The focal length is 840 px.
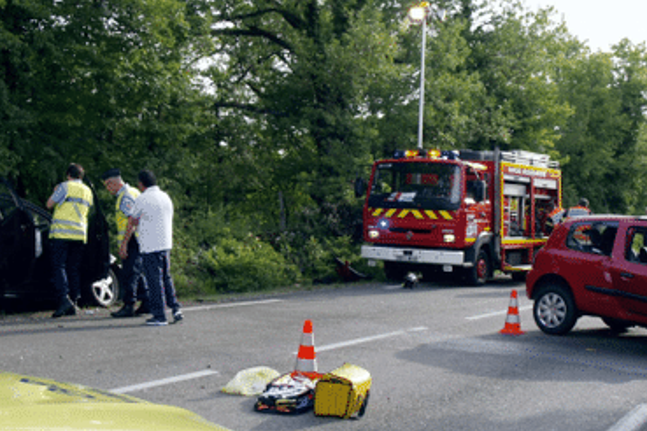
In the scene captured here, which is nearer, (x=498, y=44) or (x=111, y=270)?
(x=111, y=270)

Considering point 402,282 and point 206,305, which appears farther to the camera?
point 402,282

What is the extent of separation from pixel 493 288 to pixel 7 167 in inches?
402

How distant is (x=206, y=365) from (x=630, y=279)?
5.16 meters

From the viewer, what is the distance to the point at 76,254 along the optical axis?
11.0m

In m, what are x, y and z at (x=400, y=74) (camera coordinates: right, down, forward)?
(2.35, -4.28, 25.55)

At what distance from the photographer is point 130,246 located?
37.4ft

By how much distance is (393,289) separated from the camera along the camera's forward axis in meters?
17.5

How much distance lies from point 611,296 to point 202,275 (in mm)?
8926

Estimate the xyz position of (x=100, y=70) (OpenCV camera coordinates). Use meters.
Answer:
(-4.13, -2.69, 15.87)

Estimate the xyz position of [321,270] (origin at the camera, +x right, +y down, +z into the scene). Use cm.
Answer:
(-4, 132, 2005)

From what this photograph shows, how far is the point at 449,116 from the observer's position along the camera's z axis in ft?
88.9

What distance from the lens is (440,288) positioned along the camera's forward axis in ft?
59.9

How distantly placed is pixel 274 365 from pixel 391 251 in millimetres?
11196

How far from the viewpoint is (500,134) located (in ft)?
99.1

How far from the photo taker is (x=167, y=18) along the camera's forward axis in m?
17.0

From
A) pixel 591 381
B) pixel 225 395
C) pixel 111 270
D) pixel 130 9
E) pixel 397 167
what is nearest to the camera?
pixel 225 395

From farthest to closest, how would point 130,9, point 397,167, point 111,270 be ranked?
point 397,167 → point 130,9 → point 111,270

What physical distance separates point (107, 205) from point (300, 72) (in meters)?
9.16

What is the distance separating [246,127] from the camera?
26.3 meters

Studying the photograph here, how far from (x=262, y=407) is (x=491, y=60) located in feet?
95.1

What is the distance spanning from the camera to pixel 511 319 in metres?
11.1

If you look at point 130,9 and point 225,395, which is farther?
point 130,9
